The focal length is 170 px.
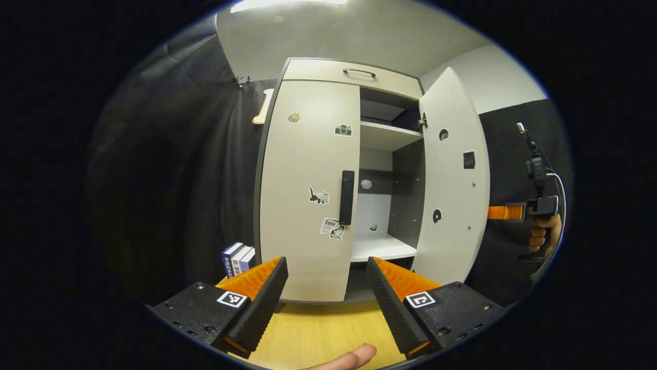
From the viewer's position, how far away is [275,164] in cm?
40.9

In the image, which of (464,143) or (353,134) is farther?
(353,134)

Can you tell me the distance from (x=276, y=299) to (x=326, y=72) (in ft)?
2.128

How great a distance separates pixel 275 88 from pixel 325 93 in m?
0.160

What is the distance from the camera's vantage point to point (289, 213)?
41.2 cm

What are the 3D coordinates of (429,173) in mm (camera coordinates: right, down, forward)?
(325, -52, 452)

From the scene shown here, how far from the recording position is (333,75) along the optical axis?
1.431 feet

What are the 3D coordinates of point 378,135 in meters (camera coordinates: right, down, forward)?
(0.180, -0.214, 0.543)

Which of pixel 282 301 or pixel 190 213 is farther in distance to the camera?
pixel 190 213

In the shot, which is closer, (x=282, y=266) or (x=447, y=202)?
(x=282, y=266)

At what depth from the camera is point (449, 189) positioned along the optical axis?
357 mm

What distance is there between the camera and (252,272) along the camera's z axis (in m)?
0.104

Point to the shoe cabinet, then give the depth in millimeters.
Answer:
(354,74), 444 millimeters

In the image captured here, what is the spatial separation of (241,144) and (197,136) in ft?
1.000

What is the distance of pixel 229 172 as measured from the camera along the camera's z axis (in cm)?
83.9

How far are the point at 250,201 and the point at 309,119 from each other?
2.158ft

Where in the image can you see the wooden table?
[319, 333]

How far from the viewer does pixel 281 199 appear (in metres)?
0.410

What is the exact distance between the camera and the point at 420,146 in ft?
1.672
